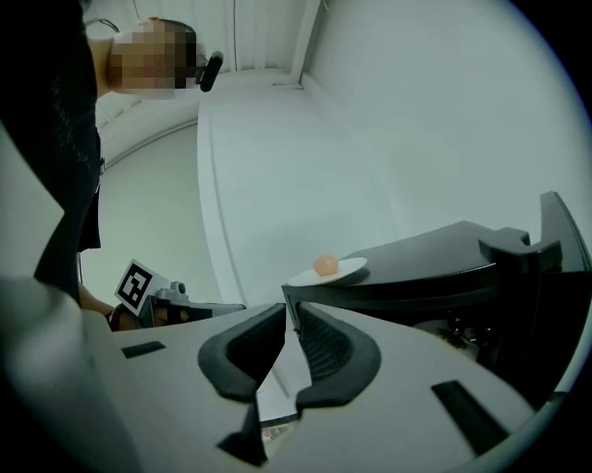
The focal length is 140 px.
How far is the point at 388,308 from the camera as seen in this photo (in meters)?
0.131

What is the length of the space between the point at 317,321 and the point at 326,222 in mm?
710

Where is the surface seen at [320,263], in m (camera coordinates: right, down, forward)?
(0.044, 0.053, 0.253)

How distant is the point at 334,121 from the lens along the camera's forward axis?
0.902 metres

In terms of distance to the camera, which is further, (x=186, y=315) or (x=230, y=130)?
(x=230, y=130)

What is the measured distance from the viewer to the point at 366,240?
782 millimetres

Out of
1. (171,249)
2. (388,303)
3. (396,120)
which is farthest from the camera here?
(171,249)

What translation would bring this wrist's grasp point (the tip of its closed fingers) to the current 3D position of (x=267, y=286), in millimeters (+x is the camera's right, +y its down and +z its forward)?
(-134, 202, 549)

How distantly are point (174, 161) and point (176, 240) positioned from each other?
0.682m

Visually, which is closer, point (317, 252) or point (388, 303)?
point (388, 303)

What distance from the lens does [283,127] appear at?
2.861 ft

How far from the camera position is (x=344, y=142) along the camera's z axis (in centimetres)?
89.2

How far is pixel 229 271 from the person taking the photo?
2.079ft

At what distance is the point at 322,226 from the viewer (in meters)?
0.756

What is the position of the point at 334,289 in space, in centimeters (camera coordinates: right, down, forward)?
(4.9, 7.1, 17.3)

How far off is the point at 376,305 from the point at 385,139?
884mm

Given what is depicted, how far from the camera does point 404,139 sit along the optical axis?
1.703ft

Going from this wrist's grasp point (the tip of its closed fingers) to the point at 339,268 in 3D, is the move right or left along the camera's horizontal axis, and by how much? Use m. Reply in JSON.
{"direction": "right", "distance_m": 0.083}

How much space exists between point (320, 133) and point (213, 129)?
801 millimetres

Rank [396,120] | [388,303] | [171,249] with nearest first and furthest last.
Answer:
[388,303], [396,120], [171,249]

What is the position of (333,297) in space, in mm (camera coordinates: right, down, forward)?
(49, 83, 175)

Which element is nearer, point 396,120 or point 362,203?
point 396,120

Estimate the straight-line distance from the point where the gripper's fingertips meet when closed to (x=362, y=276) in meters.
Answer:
0.115

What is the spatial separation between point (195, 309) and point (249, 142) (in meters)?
0.989

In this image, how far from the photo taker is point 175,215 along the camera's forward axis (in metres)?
0.790

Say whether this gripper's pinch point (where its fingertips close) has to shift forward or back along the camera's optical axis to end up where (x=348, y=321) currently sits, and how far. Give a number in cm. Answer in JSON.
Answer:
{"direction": "back", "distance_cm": 3.3}

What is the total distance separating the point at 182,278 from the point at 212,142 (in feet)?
3.044
